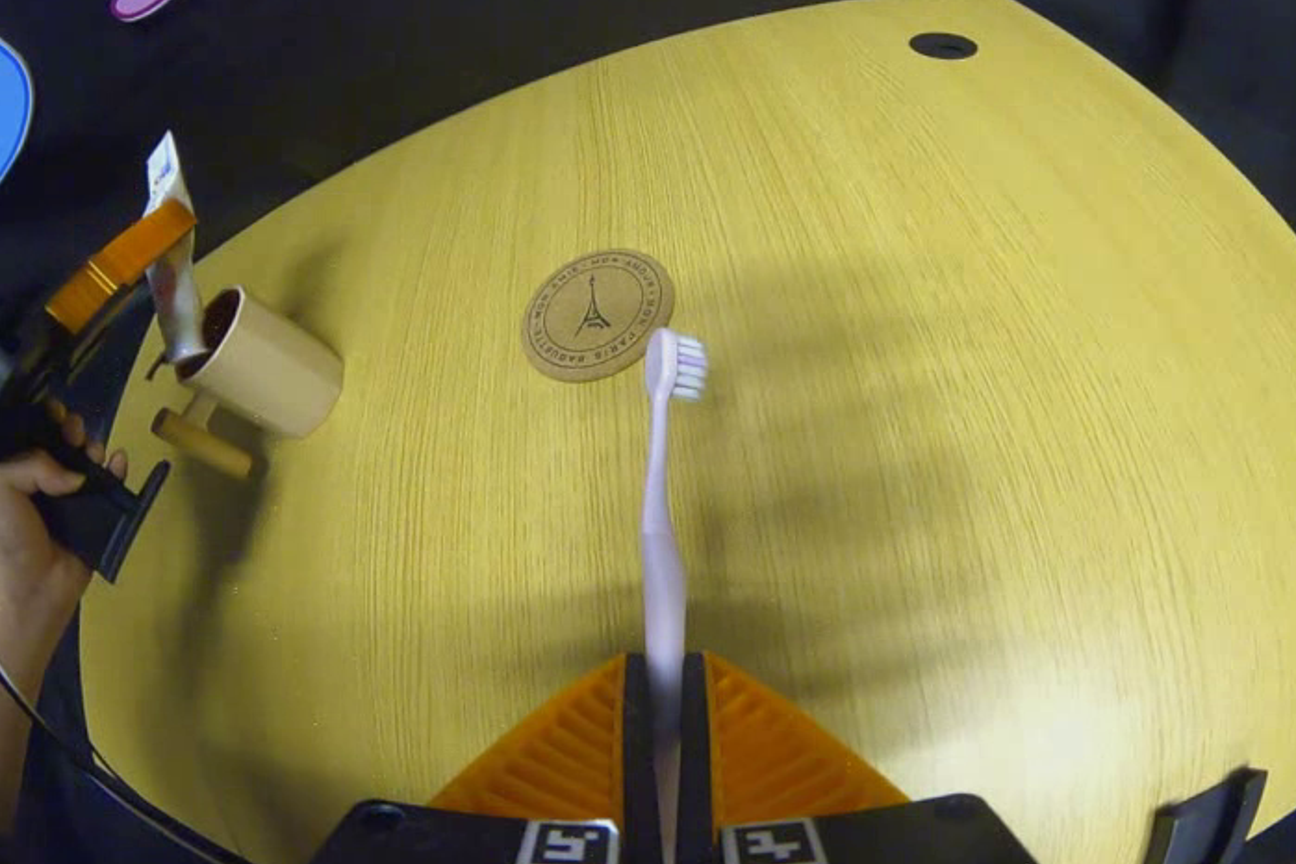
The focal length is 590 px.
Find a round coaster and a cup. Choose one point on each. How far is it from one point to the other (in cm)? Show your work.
Round coaster: pixel (592, 316), depth ≈ 32.5 cm
Cup: pixel (271, 371), depth ≈ 31.7 cm
Offset in the image plane ≈ 20.4 cm
Depth offset = 32.5 - 31.7 = 0.8 cm
Straight-line distance = √(offset in the image plane² + depth offset²) = √(20.4² + 0.8²) = 20.4 cm
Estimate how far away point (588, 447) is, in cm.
28.8
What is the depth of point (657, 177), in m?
0.38
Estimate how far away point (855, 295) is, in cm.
28.0
